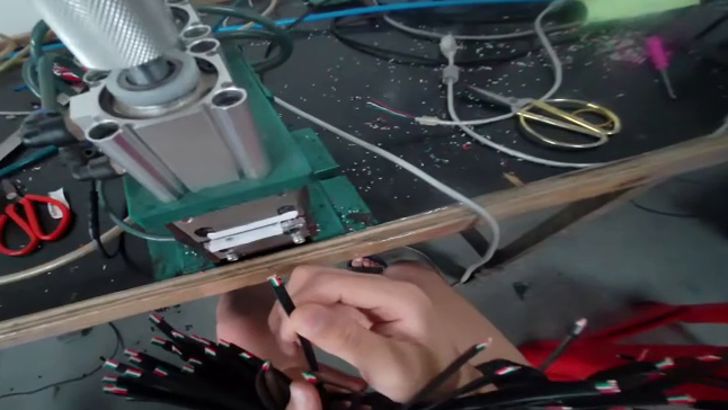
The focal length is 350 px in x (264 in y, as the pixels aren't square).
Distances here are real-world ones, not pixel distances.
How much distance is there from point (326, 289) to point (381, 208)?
0.159 metres

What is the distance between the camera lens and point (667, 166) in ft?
1.175

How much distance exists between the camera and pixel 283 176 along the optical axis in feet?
0.477

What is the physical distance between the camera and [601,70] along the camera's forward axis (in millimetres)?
448

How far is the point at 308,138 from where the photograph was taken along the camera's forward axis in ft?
1.121

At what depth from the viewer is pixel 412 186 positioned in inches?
13.12

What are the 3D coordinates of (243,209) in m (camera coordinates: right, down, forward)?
(-0.067, 0.003, 0.187)

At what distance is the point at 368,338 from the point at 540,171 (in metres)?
0.263

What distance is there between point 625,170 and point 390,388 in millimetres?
291

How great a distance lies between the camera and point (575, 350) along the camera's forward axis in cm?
77.0

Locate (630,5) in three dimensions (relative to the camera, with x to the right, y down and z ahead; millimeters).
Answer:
(289, -301, 500)

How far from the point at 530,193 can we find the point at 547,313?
0.836m

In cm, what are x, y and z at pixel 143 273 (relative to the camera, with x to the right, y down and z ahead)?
(-19.6, 8.3, 27.8)

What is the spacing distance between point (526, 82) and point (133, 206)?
431 mm

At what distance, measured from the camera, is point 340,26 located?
0.505 metres

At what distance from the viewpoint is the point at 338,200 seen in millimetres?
299

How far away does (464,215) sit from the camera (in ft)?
0.977

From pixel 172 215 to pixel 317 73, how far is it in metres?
0.372
